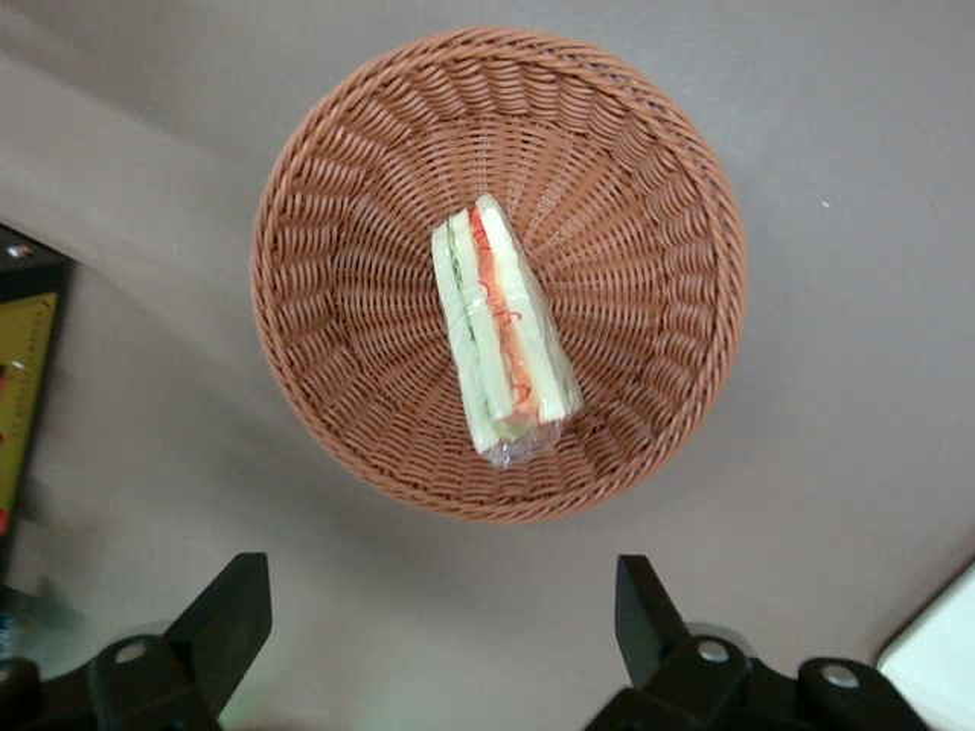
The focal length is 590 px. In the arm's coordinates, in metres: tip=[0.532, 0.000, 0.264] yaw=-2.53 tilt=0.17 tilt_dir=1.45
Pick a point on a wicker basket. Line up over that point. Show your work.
Wicker basket: at (337, 200)
Going straight down, the gripper lands at: (498, 396)
Offset right in the image ≈ -0.111 m
Offset up in the image ≈ 0.094 m
Image right, in the arm's axes = (cos(yaw), sin(yaw)) = (cos(-2.53), sin(-2.53)) = (-0.819, -0.574)
Image up, in the arm's axes = (-sin(yaw), cos(yaw)) = (0.574, -0.819)
Move = offset right × image right + offset up × image up = -0.111 × (-0.819, -0.574) + 0.094 × (0.574, -0.819) = (0.145, -0.013) m
Target = tip + move = (0.532, 0.000) + (0.145, -0.013) = (0.677, -0.013) m
Distance to move = √(0.145² + (-0.013)²) = 0.146 m
Lined up before the move (within 0.02 m)? 0.146 ≥ 0.02, so no
